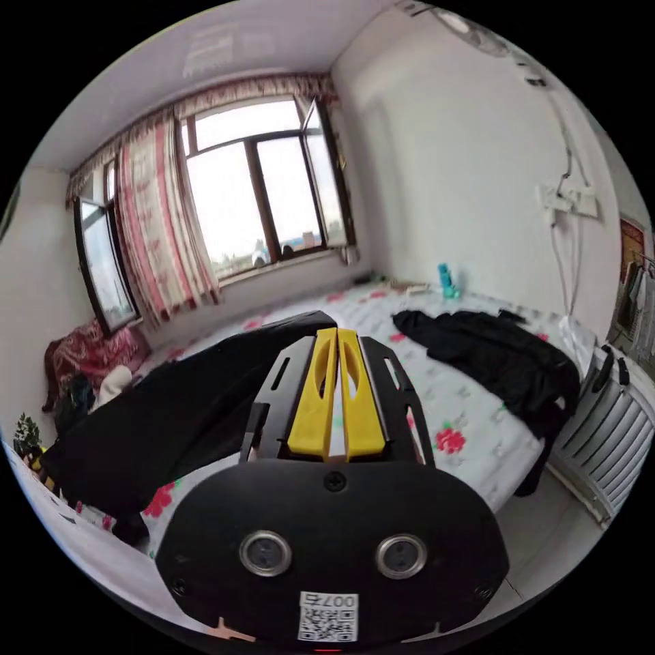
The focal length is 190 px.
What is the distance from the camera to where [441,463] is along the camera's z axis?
0.355 m

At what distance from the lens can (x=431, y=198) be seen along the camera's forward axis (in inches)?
41.91

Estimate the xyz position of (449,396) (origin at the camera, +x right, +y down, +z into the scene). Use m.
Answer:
(0.406, 0.205, 0.540)

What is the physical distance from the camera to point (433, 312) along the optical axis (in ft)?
3.478

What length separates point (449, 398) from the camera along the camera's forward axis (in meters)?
0.530

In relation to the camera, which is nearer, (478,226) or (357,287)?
(478,226)

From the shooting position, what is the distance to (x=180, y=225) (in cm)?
137.0

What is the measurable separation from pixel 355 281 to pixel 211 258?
5.261 ft

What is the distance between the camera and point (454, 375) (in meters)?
0.608

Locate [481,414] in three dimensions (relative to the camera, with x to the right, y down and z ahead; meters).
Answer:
(0.467, 0.243, 0.436)

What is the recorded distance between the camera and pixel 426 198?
1098 mm

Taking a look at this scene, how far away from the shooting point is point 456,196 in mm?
887

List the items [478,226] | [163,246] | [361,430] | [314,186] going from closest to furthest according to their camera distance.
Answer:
1. [361,430]
2. [478,226]
3. [163,246]
4. [314,186]

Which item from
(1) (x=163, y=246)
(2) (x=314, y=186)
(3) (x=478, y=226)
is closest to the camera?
(3) (x=478, y=226)

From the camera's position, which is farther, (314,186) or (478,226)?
(314,186)

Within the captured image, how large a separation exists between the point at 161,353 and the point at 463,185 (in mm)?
2805

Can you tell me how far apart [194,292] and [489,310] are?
7.768ft

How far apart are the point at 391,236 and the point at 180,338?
236.5 cm

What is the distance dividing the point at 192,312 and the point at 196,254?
58.8 cm

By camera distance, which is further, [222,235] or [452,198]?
[222,235]

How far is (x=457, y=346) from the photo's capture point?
0.671 meters

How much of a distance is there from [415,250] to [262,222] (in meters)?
1.579

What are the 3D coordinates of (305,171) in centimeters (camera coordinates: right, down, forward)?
(-24.0, -184.8, 173.2)
